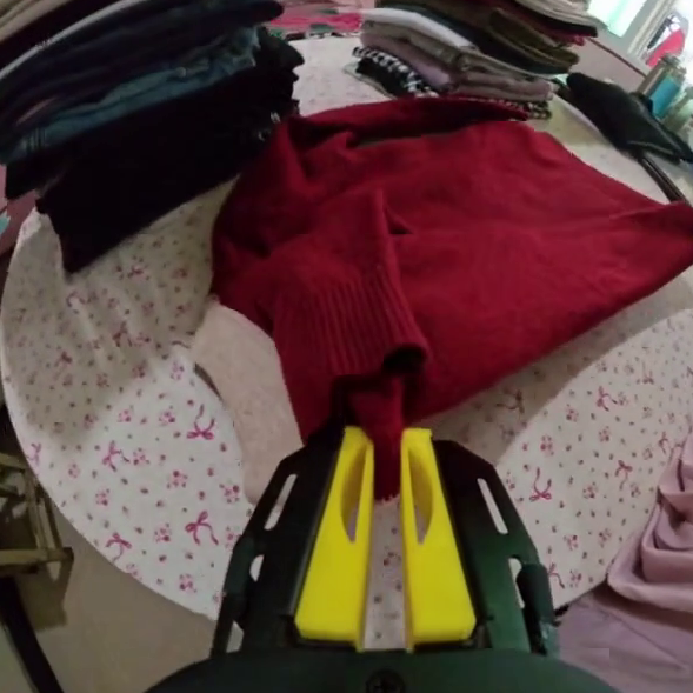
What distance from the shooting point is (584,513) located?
22.0 cm

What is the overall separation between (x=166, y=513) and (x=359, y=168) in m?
0.39

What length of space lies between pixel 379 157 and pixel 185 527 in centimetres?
42.8

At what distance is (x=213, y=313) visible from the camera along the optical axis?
29.3cm

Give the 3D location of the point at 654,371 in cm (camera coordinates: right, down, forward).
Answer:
(36.3, 0.5, 28.7)

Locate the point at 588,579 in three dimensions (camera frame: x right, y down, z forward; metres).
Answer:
(0.218, 0.197, 0.192)

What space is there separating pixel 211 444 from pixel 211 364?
0.07 meters

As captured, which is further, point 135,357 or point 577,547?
point 135,357

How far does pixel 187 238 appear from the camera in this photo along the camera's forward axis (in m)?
0.34

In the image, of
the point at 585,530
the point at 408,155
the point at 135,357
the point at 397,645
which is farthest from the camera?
the point at 408,155

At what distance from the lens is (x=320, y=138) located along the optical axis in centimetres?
37.3

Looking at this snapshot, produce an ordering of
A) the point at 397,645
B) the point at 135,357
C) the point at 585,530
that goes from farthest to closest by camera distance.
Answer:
the point at 135,357
the point at 585,530
the point at 397,645

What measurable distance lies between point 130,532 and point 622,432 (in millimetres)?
475

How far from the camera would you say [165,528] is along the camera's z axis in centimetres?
21.7

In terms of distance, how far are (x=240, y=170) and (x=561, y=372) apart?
0.43 metres

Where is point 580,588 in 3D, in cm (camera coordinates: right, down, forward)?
(20.8, 20.4, 18.9)

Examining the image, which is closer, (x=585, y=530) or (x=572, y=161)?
(x=585, y=530)

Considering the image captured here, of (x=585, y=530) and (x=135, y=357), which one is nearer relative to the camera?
(x=585, y=530)

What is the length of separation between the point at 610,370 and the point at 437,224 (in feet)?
0.79

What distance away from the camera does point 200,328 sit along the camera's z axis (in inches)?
11.39

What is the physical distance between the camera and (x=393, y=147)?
38.2 centimetres

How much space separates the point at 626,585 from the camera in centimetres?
17.0

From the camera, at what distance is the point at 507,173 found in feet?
1.28
